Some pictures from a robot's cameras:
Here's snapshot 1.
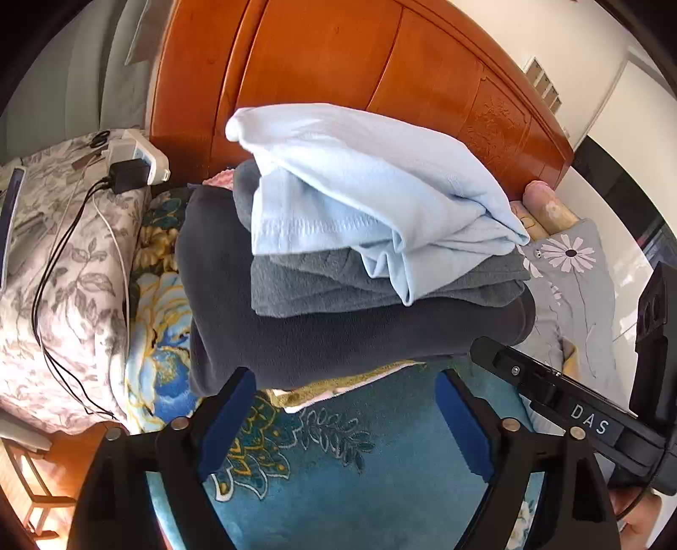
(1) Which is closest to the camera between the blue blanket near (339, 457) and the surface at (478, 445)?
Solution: the surface at (478, 445)
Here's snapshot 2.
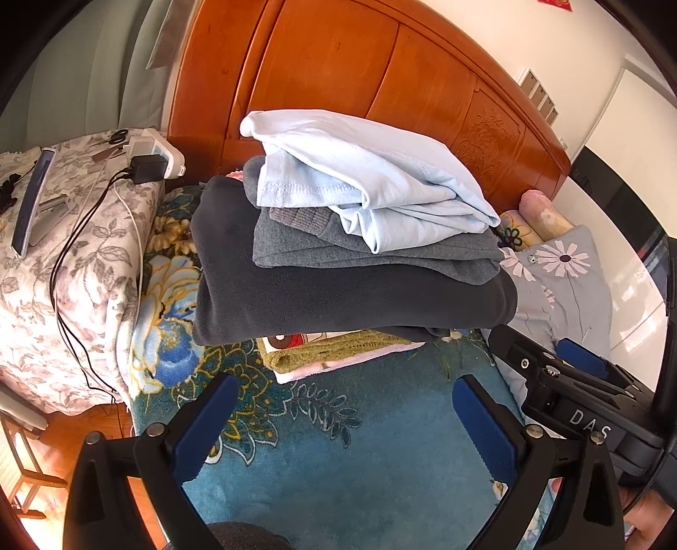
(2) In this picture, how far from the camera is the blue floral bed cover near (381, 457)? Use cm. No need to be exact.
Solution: approximately 30 cm
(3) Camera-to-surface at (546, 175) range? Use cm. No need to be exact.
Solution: approximately 88 cm
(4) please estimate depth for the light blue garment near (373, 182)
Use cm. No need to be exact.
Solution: approximately 15 cm
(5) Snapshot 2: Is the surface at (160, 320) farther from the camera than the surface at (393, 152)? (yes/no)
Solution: yes
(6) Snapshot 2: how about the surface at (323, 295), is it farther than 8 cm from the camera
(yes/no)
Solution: yes
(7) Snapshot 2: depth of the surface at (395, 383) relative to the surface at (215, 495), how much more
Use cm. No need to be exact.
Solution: approximately 19 cm
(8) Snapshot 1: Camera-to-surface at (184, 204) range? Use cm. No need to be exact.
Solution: approximately 39 cm
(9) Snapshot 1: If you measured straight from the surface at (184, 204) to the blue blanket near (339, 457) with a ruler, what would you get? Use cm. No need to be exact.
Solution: approximately 48 cm
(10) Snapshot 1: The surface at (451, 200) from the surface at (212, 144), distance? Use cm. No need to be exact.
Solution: approximately 47 cm
